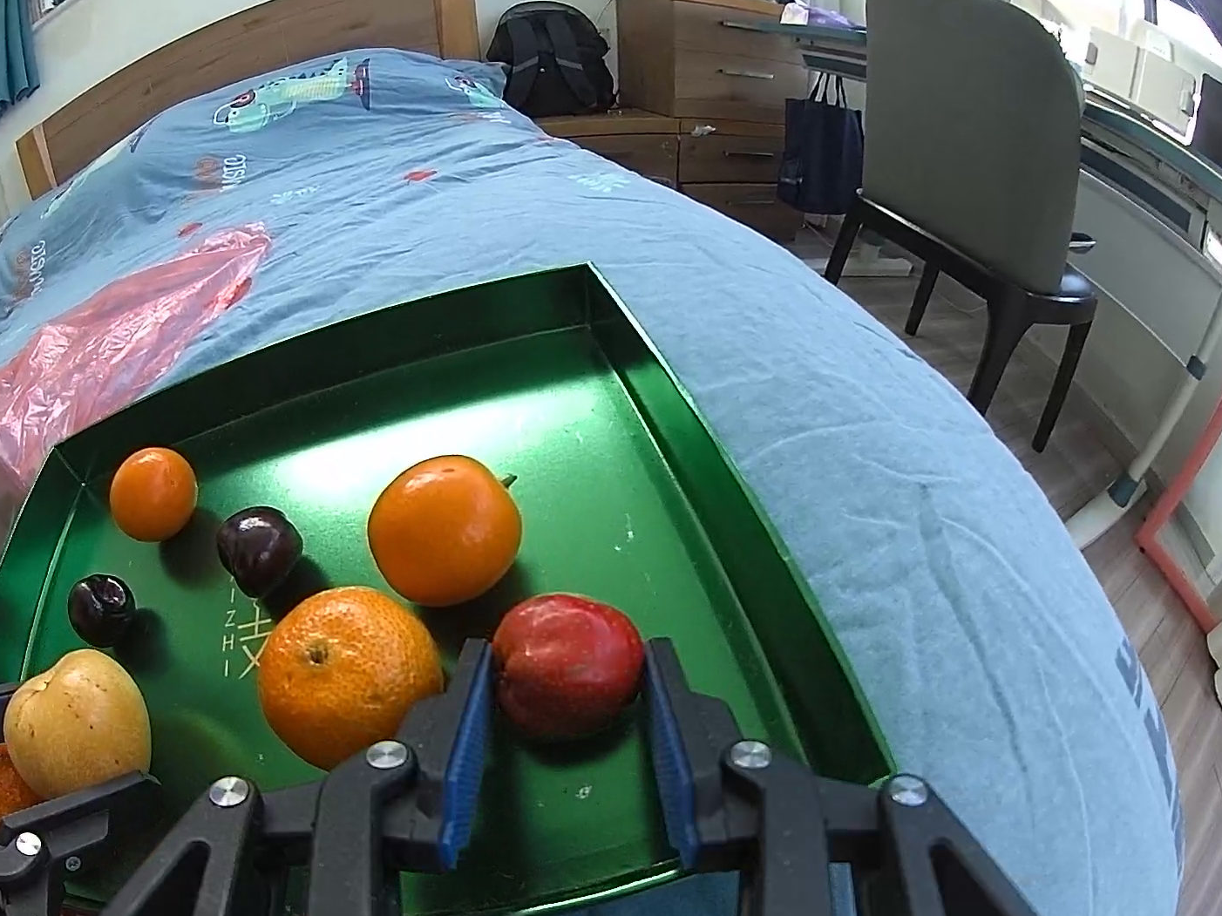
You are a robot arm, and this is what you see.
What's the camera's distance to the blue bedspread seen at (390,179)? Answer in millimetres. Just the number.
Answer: 525
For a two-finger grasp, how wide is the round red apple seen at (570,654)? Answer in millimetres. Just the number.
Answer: 30
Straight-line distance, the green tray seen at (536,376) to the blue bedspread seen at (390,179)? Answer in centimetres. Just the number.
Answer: 50.4
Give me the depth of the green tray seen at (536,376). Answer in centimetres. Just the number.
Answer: 21.4
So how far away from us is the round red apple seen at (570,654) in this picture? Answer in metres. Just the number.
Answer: 0.104
